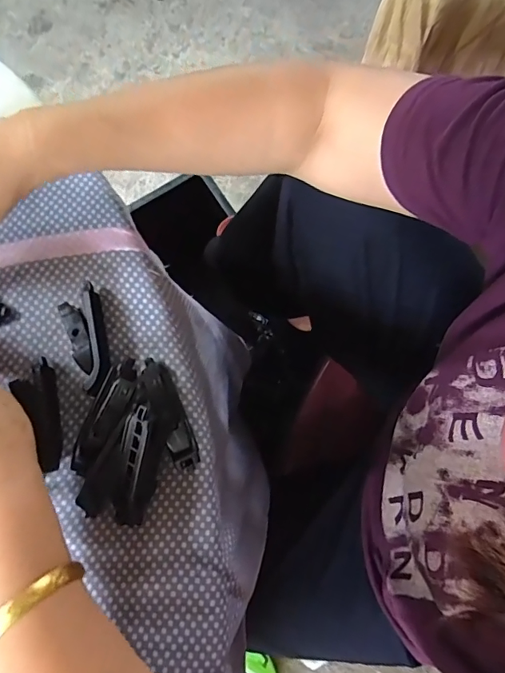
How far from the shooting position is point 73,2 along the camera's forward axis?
1.431 meters

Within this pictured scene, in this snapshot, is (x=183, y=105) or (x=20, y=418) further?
(x=183, y=105)

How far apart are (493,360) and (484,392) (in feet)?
0.076

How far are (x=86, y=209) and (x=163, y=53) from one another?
1.296 metres

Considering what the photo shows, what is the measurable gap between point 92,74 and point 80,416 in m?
1.397

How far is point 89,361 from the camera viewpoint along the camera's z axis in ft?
0.973

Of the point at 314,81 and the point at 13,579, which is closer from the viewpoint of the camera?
the point at 13,579

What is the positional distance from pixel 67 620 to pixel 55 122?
0.265 m

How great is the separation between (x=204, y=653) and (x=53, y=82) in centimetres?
149.1

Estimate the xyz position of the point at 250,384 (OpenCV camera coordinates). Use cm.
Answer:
(-0.5, 11.4, 108.5)

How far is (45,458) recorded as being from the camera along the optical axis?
0.936 feet

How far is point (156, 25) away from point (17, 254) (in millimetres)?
1391

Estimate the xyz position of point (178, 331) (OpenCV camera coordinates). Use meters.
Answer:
(-0.052, -0.004, 0.323)

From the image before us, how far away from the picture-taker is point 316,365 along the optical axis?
3.543ft

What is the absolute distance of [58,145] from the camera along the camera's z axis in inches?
10.92

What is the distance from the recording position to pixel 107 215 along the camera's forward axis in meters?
0.335

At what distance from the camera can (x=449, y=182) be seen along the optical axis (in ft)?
0.859

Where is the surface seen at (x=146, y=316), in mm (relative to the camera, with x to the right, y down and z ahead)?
(-73, -14, 318)

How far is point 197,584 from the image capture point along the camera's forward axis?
0.277 meters

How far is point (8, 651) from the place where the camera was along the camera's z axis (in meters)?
0.202

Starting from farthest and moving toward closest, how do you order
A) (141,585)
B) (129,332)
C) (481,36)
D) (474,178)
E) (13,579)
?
(481,36) > (129,332) > (141,585) > (474,178) > (13,579)

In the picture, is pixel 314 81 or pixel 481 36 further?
pixel 481 36

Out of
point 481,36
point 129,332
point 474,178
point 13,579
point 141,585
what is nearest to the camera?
point 13,579
